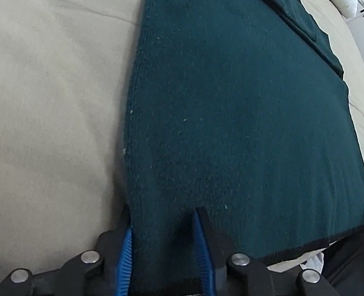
Input: How far from the camera would you say the green garment seen at (234, 99) is in centimeters?
Output: approx. 17.3 cm
Input: How distant is the green garment seen at (234, 99) from the surface at (209, 260) in centimeters?
Output: approx. 12.4 cm
Input: Is the surface at (250, 4) further away from the camera than the surface at (169, 186)? (yes/no)
Output: yes
Input: From the camera's point of view, which is nearer: the surface at (345, 141) or the surface at (135, 205)?
Output: the surface at (135, 205)
Input: Work out how far the surface at (80, 234) is from the camera's viewpoint. [centimeters]
Output: approx. 9.4 cm
Input: I'd like the distance from the camera to the surface at (209, 260). [centimeters]
Output: approx. 8.0 cm
Input: How far from the surface at (169, 186) is the surface at (250, 4) in centimeters?
Output: approx. 24.7 cm
